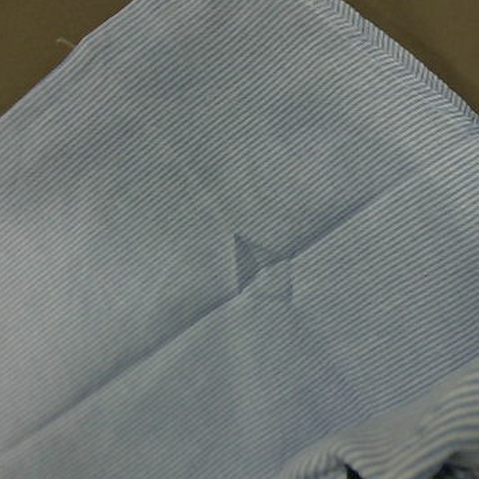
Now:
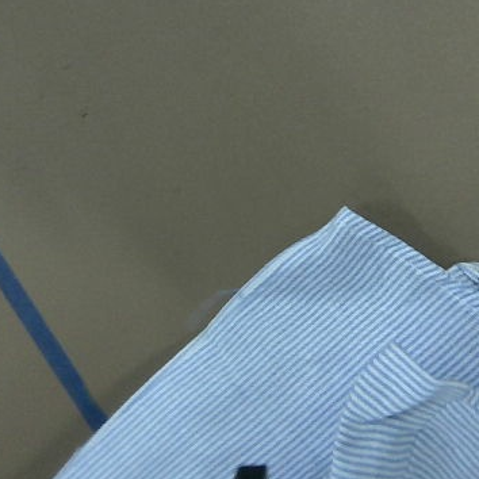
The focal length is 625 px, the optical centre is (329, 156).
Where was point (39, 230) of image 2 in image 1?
out of view
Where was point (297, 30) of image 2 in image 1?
out of view
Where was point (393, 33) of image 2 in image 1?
out of view
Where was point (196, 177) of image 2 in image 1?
out of view
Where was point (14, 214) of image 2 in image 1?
out of view
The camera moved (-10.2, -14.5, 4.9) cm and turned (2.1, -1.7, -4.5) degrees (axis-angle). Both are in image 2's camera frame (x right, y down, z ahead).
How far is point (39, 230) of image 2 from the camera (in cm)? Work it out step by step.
Match in image 1: out of view, so can't triangulate
Estimated depth ~ 26.8 cm
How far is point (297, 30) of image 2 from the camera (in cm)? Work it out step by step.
Match in image 1: out of view, so can't triangulate
Estimated depth ~ 24.1 cm
